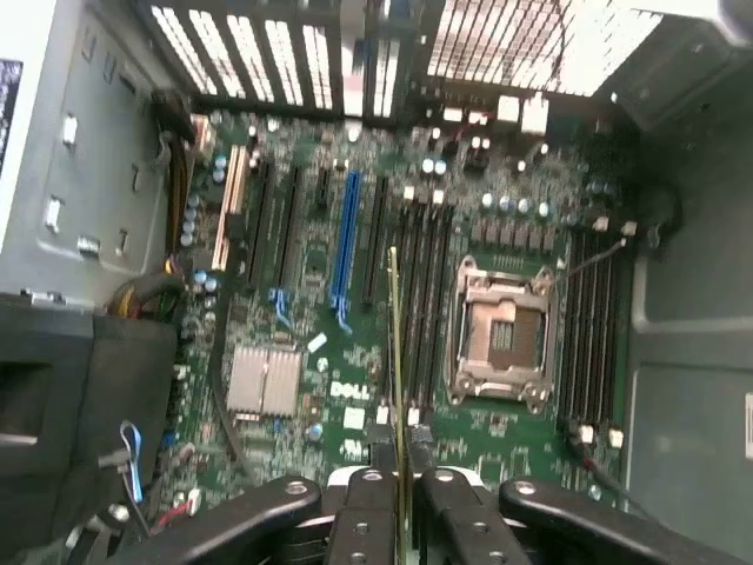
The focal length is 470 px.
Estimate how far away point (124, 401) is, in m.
0.232
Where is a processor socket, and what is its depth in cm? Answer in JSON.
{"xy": [506, 336], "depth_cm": 32.2}
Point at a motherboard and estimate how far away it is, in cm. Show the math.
Position in the image: (293, 389)
Endpoints: (188, 309), (626, 324)
Apparent size = √((626 - 188)² + (324 - 309)²) = 438 px
Real size ≈ 30.7 cm
Distance = focal length × real size / apparent size = 470 × 30.7 / 438 = 32.9 cm
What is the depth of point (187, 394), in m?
0.311
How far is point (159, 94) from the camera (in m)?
0.264
